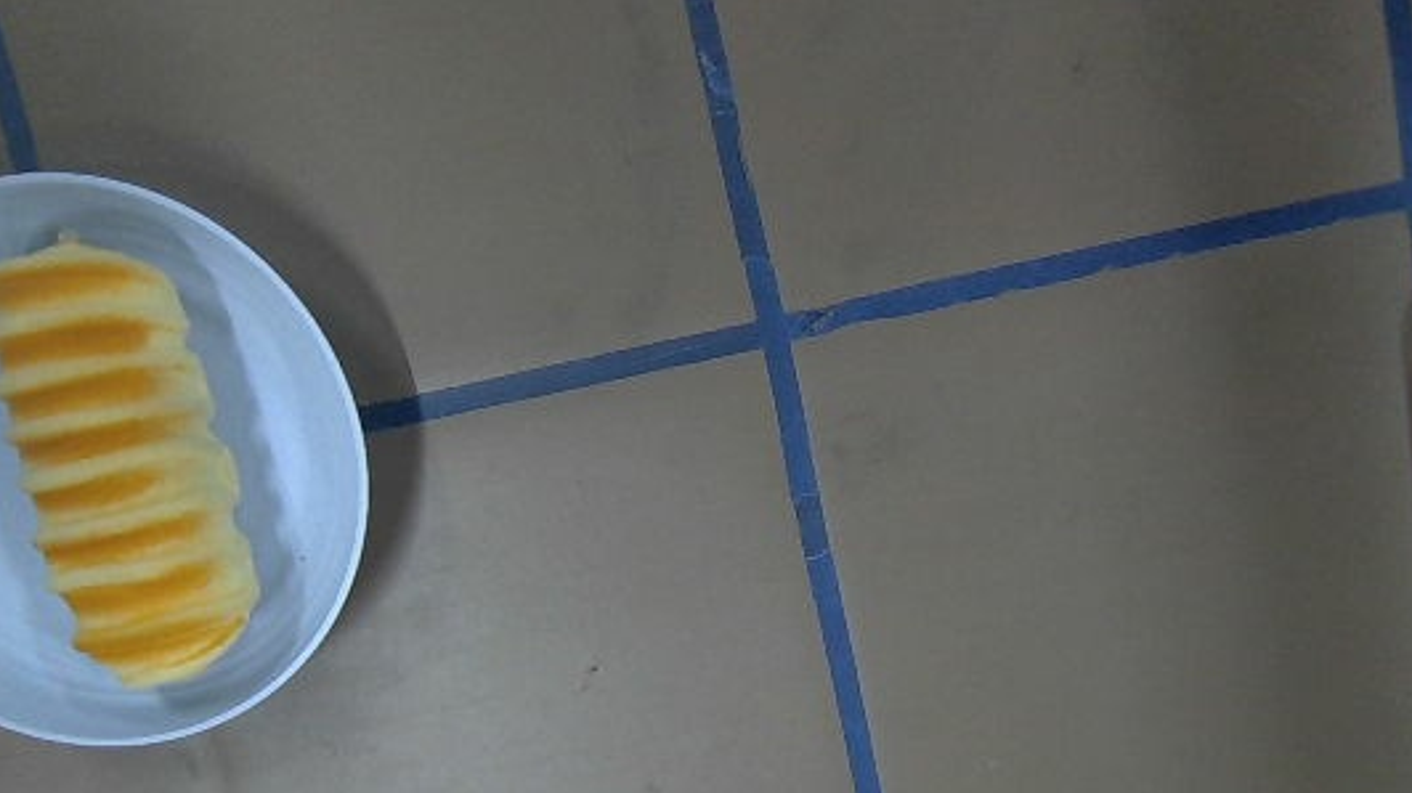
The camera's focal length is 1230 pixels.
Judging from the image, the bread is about 0.151 m long.
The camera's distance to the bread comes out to 0.411 m.
